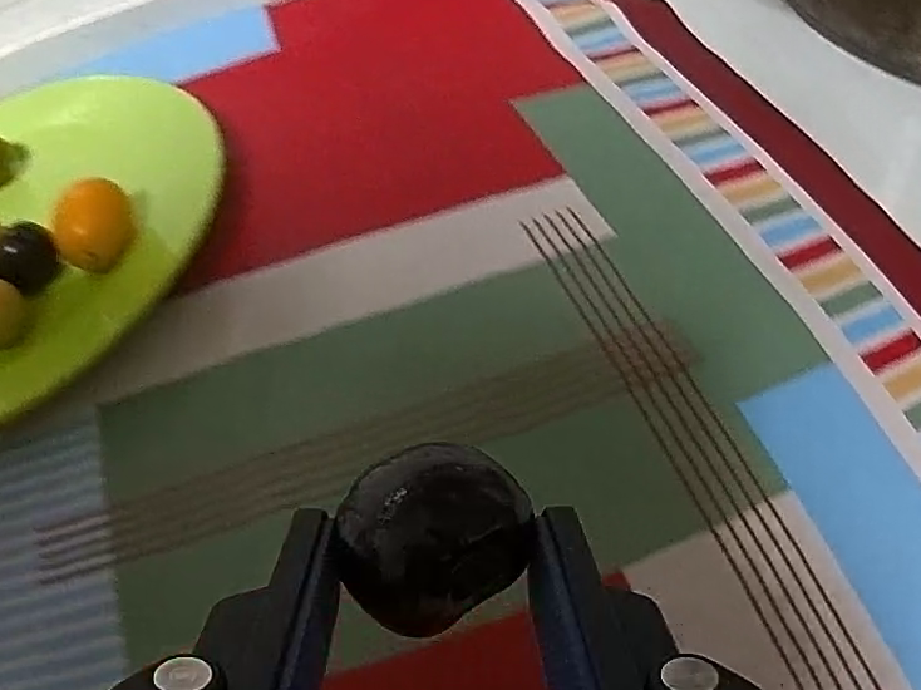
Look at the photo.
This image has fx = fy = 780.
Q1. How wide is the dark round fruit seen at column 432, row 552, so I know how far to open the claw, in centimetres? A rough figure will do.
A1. It's about 3 centimetres across.

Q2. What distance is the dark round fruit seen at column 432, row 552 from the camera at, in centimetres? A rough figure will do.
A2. Roughly 11 centimetres from the viewpoint.

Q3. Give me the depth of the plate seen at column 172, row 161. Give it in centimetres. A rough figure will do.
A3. 29 centimetres, roughly.

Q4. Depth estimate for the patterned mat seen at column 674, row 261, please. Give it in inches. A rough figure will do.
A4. About 10 inches from the camera.

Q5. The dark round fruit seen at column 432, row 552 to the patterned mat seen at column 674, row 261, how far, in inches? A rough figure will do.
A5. I get 7 inches.

